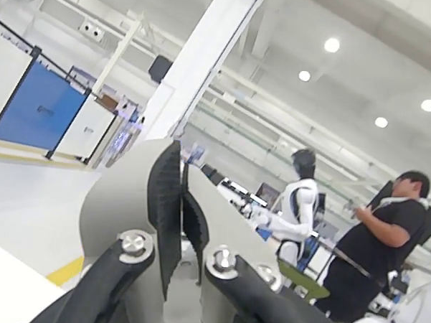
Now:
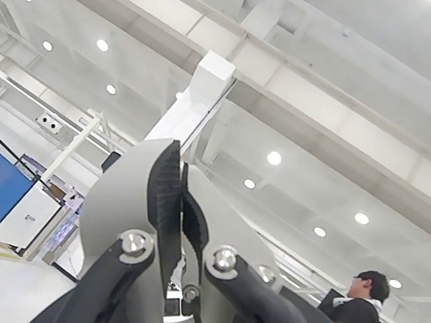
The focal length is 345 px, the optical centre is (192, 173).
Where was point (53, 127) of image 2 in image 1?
[96, 34]
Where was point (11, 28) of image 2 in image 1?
out of view
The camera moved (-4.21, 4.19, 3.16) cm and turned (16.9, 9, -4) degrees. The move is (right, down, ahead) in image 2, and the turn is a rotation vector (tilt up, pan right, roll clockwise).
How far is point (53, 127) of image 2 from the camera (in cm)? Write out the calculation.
In image 1: (96, 34)
Lens distortion: small
Without the rotation = (96, 34) rotated by (-16.9, -9, 4) degrees = (50, 130)
Disparity in x = 50 - 53 = -3 px, too small to triangulate
Depth ≈ 675.0 cm
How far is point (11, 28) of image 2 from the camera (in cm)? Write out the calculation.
In image 1: out of view, so can't triangulate
Depth ≈ 702.5 cm
